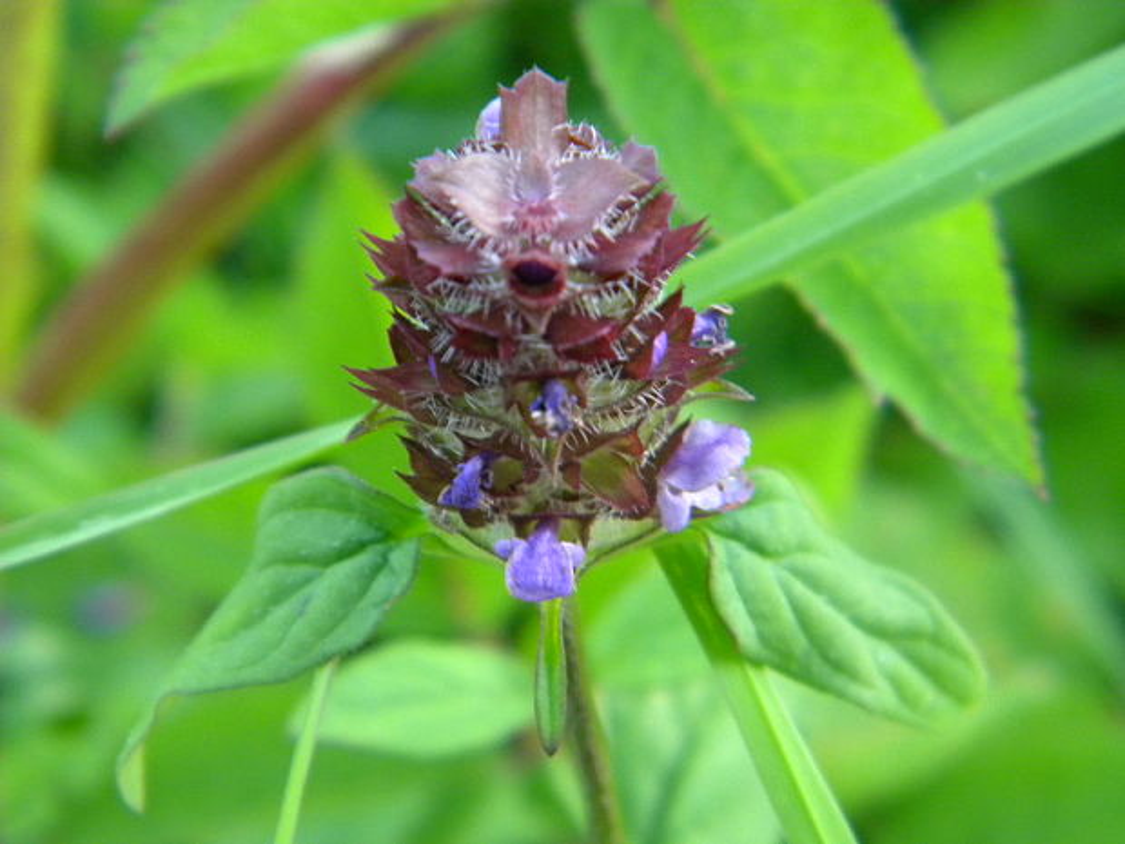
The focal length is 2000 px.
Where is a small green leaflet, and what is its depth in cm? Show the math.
Pixel: (296, 596)
Edges: (118, 785), (391, 498)
Span in pixels = √((391 - 118)² + (785 - 498)²) = 396 px
Actual span ≈ 1.7 cm
Distance from the camera = focal length × actual span / span in pixels = 2000 × 1.7 / 396 = 8.6 cm
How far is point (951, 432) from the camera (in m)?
0.10
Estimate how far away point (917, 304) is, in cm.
10.4
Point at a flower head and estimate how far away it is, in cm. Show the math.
Pixel: (548, 340)
Edges: (505, 89), (570, 590)
Span in pixels = √((570 - 505)² + (590 - 89)²) = 505 px
Actual span ≈ 2.1 cm
Distance from the camera = focal length × actual span / span in pixels = 2000 × 2.1 / 505 = 8.3 cm
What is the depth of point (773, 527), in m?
0.09
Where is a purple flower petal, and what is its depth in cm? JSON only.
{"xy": [706, 456], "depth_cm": 8.5}
